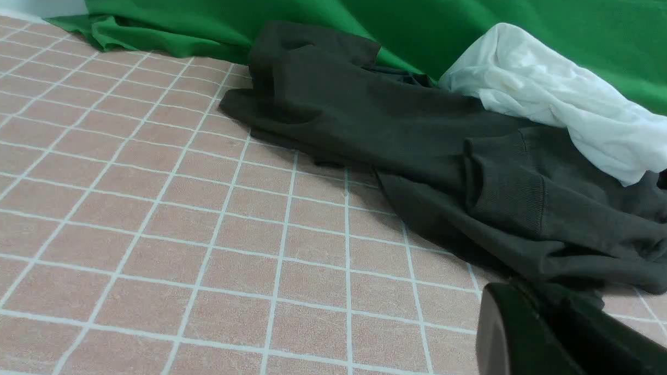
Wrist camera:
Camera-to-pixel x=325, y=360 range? 27.5 cm
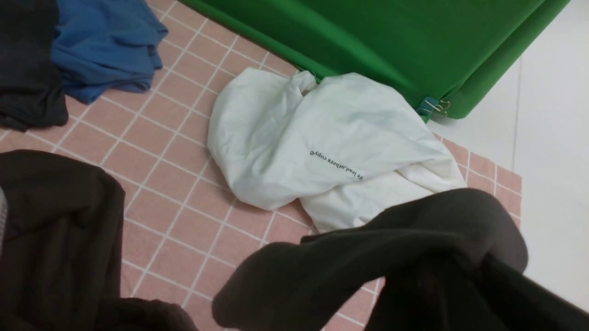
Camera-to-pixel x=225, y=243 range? 45.6 cm
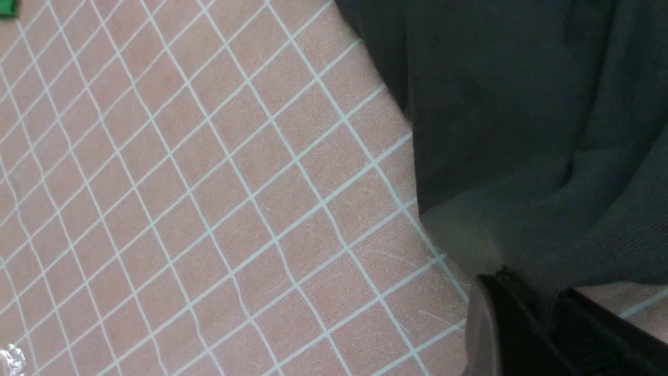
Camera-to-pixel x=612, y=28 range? 25.8 cm
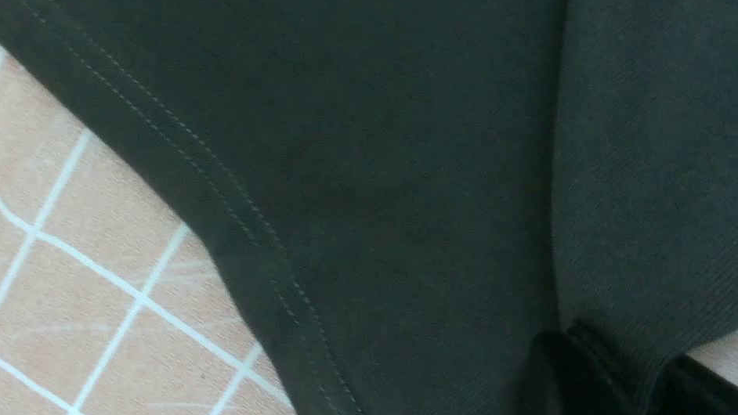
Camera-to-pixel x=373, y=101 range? 20.9 cm
